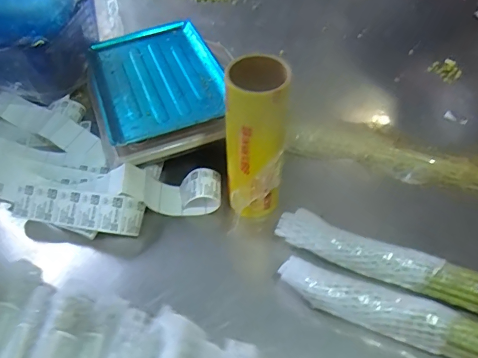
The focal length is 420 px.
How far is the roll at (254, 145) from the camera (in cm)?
61.8
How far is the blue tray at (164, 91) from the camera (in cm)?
80.1
